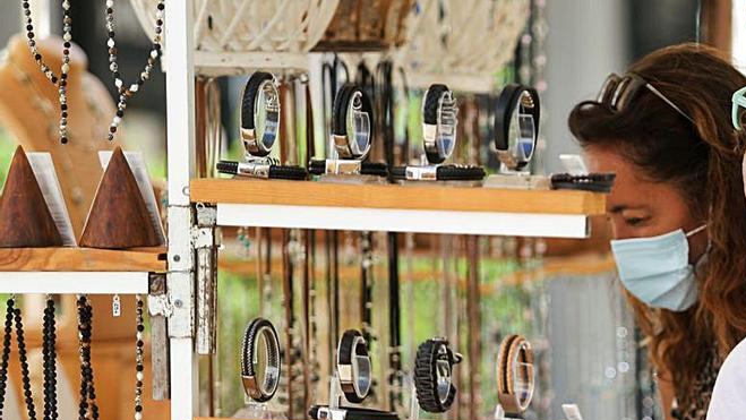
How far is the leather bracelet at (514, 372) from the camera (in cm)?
662.7
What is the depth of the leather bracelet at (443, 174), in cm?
659.3
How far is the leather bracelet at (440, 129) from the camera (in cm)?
661.9
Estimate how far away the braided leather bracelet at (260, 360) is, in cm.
668.1
